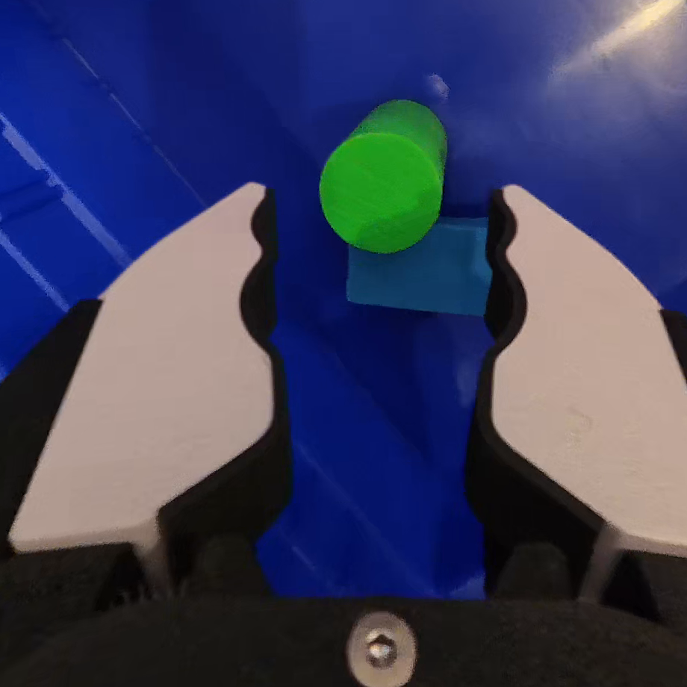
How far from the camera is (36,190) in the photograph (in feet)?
0.547

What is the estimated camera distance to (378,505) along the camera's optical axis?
22.4cm

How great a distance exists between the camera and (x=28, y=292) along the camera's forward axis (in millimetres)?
154

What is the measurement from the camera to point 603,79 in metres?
0.174

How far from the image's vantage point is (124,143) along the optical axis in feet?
0.662

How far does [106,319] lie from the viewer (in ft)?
0.301

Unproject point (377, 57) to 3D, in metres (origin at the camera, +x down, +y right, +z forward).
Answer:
(-0.096, 0.012, 0.184)

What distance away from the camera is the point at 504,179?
0.196 meters

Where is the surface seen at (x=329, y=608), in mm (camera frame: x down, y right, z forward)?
(22, -1, 58)

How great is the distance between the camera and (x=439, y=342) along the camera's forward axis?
0.762 feet

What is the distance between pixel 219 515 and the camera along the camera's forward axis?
0.074 m
